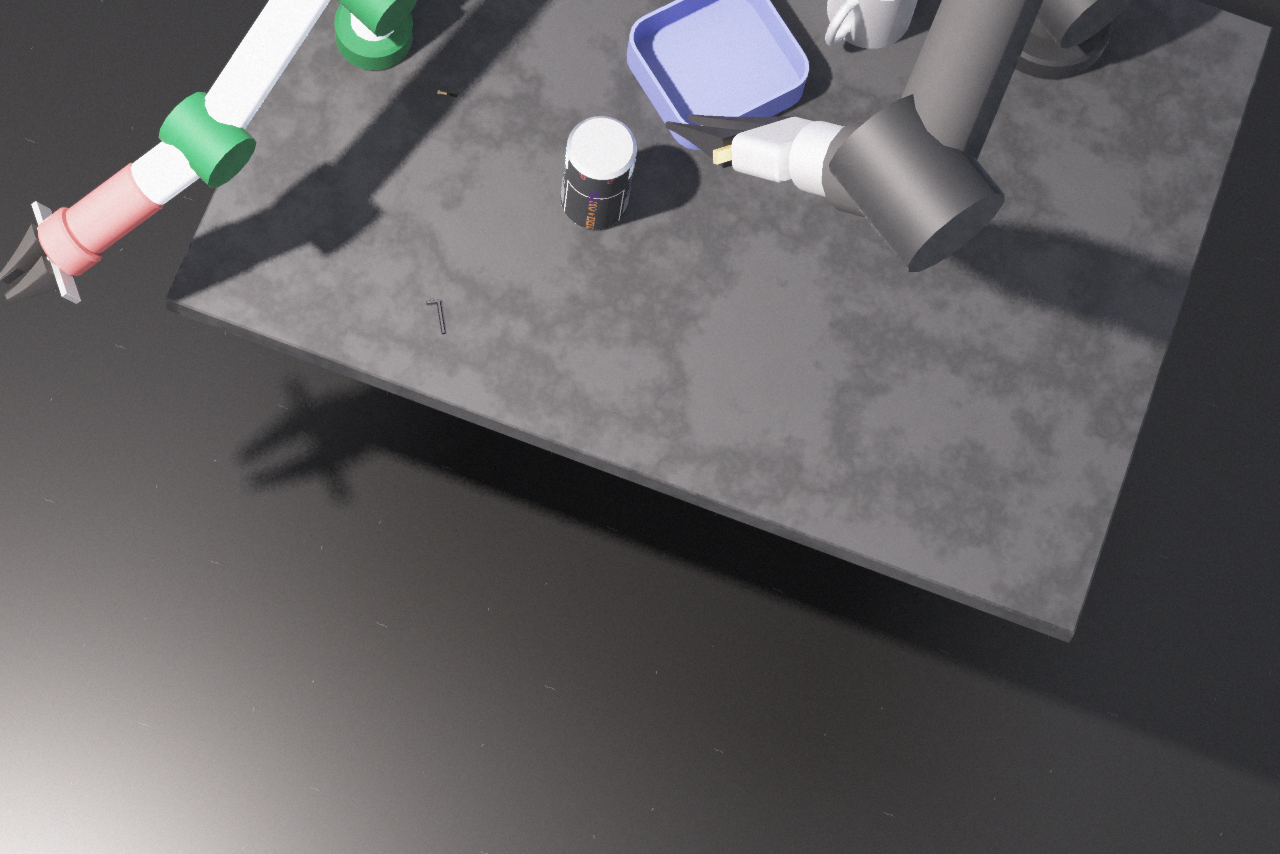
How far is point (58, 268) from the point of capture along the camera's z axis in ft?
9.30

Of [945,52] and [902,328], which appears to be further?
[902,328]

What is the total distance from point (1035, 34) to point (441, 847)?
1097 millimetres

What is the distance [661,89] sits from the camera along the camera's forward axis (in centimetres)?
308.5

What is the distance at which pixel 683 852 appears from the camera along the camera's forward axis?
3.49 m

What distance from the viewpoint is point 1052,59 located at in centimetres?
313.7

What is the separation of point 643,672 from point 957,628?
0.36 meters

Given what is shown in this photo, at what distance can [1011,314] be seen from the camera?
10.089 feet

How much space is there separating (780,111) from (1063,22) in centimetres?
29.1

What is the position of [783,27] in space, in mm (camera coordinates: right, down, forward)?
(141, -393, 3119)

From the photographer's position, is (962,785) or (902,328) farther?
(962,785)

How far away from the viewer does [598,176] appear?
296.2 cm

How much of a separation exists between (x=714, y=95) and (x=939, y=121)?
0.64 m

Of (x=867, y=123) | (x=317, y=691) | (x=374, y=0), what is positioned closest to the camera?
(x=867, y=123)

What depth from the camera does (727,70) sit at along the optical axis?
10.308 ft

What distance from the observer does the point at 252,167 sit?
307.0cm

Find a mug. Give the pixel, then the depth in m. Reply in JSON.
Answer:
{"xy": [868, 21], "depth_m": 3.115}

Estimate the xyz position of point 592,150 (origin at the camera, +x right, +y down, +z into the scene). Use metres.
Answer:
(-0.044, -0.259, 2.968)
